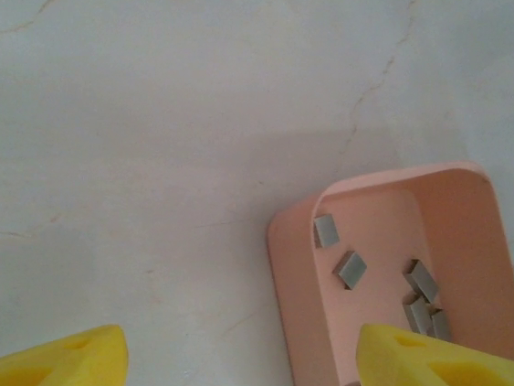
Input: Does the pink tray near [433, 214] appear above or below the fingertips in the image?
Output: above
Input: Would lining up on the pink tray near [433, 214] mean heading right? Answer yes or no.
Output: yes
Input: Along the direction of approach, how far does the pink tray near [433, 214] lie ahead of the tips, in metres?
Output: 0.135
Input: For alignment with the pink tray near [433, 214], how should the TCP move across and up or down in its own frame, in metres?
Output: right by 0.123 / down by 0.029
